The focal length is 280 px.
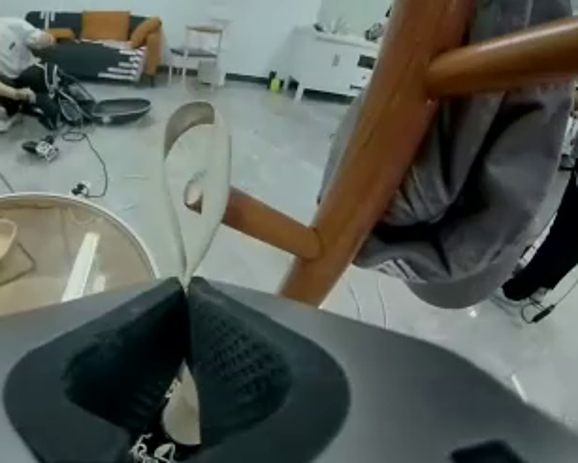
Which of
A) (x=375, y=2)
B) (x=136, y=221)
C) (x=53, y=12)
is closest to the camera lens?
(x=136, y=221)

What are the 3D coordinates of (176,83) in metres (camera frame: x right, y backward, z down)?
(-1.365, -3.090, -1.849)

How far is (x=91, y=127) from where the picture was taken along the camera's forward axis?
180.5 cm

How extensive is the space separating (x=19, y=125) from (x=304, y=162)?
2.479 meters

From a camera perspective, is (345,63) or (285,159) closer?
(285,159)

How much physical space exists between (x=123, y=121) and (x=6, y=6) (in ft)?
9.338

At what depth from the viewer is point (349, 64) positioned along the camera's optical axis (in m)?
3.654

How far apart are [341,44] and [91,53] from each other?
10.615 ft

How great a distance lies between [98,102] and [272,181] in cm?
167.0

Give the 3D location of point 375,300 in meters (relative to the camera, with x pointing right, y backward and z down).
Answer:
(0.481, -1.714, 0.384)

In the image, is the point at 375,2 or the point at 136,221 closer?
the point at 136,221

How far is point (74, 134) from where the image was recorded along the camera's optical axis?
1.658m

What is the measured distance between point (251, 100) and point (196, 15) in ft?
4.645

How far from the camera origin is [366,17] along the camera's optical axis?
12.441 feet

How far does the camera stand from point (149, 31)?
2.381 metres

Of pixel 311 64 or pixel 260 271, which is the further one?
pixel 311 64

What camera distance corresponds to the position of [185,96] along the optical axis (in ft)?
9.269

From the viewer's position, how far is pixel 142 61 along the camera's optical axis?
2.475 meters

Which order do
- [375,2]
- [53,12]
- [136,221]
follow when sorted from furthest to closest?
[375,2] → [53,12] → [136,221]

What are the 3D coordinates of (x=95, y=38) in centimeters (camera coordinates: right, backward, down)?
(-234.5, -244.5, -236.8)

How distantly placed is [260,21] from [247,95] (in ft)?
3.640

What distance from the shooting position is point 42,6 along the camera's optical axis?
1928 millimetres

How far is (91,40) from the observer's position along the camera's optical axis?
2.333 metres
